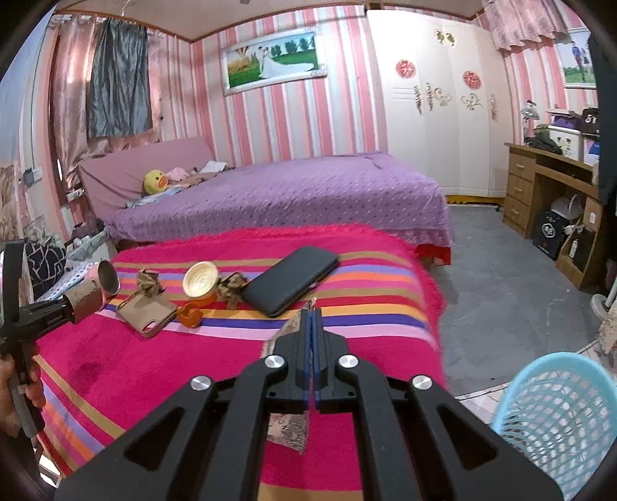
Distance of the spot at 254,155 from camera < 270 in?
Yes
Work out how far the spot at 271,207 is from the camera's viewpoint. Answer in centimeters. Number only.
102.9
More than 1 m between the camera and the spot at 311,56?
Yes
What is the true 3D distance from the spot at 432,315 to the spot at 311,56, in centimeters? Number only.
303.9
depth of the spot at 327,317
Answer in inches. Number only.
10.9
